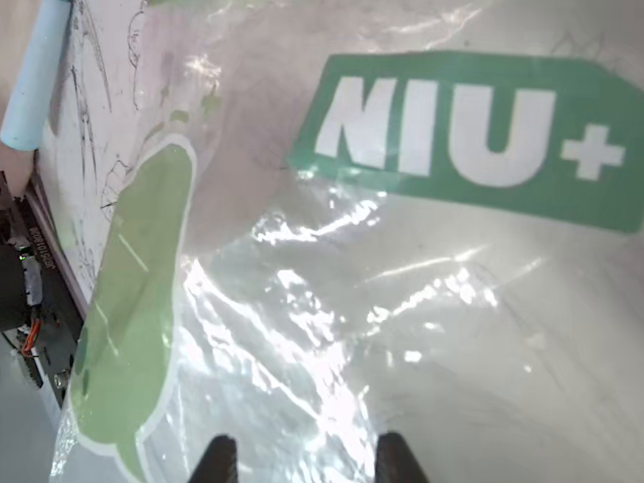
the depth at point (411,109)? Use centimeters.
Maybe 14.3 cm.
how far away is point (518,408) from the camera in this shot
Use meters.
Maybe 0.145 m.
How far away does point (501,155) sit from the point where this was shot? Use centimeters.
13.2 cm from the camera.
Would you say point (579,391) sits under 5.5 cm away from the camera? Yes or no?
No.
